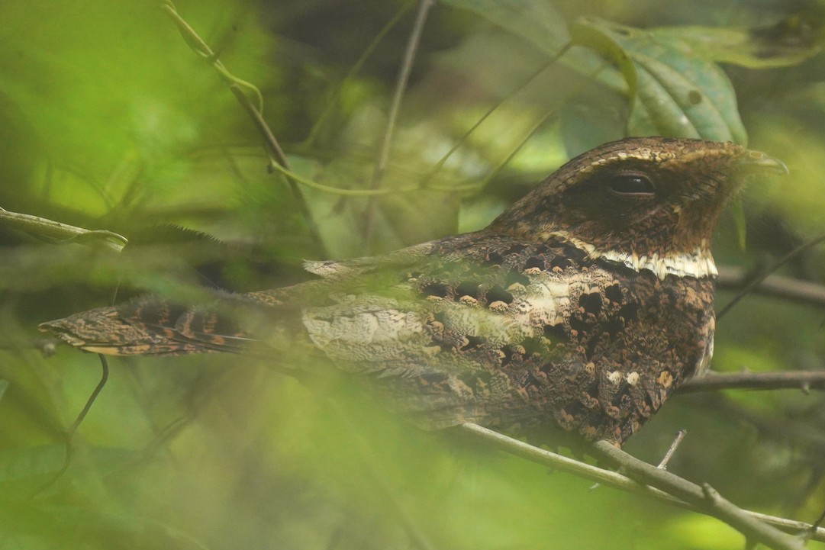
Input: Let me know the length of the camouflaged bird at pixel 498,302. I need it in millimeters. Digits only.
Output: 201
Input: narrower than 20 millimeters, the large green leaf at pixel 665,83?
Output: no
Input: Who is nearer to the camera, the green leaf at pixel 768,38 or the camouflaged bird at pixel 498,302?
Output: camouflaged bird
